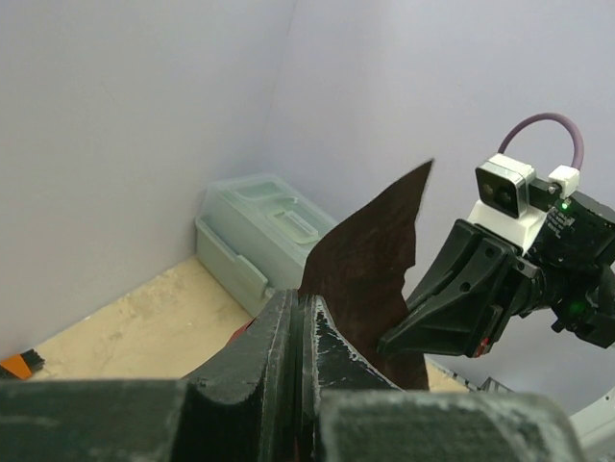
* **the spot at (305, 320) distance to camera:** 4 inches
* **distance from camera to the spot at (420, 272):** 37 inches
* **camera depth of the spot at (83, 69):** 22 inches
